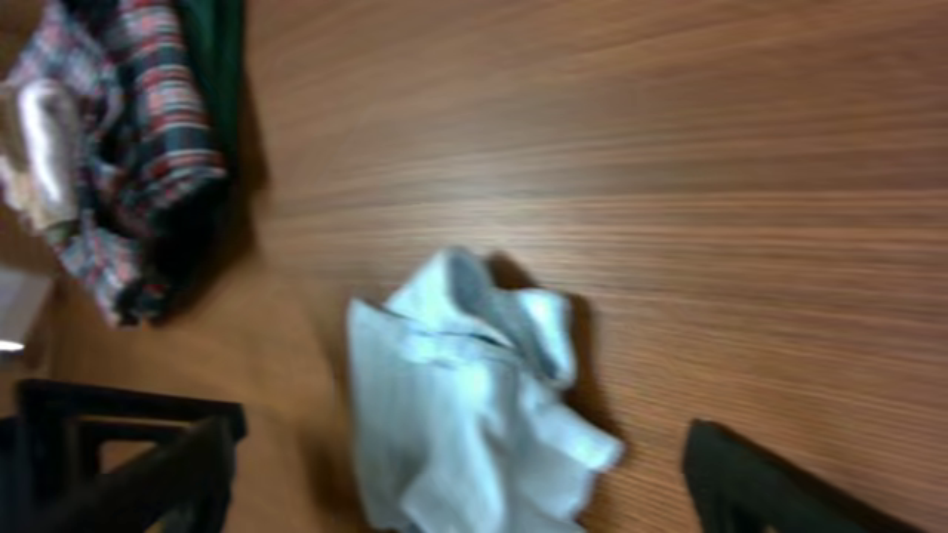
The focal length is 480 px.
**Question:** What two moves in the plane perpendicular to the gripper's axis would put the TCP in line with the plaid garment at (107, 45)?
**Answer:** Left by 27.8 cm and up by 7.3 cm

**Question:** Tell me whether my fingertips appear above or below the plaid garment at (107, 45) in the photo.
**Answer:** Below

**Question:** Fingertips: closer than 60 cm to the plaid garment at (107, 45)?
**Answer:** Yes

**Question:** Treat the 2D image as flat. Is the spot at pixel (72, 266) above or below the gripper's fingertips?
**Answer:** Above

